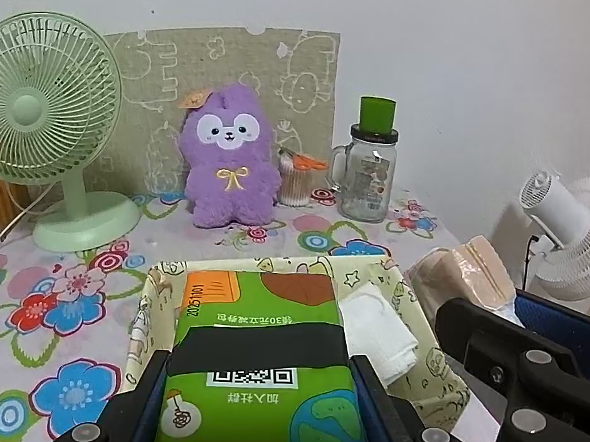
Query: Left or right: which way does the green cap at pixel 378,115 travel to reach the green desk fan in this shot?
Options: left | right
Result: left
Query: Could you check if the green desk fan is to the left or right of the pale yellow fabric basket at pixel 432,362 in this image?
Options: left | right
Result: left
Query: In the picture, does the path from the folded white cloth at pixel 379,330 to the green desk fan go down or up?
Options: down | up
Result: up
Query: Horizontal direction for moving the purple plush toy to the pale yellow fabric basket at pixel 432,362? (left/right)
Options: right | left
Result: right
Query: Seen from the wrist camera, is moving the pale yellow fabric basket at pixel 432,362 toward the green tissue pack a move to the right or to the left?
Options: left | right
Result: left
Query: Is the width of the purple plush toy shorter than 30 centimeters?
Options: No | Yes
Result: Yes
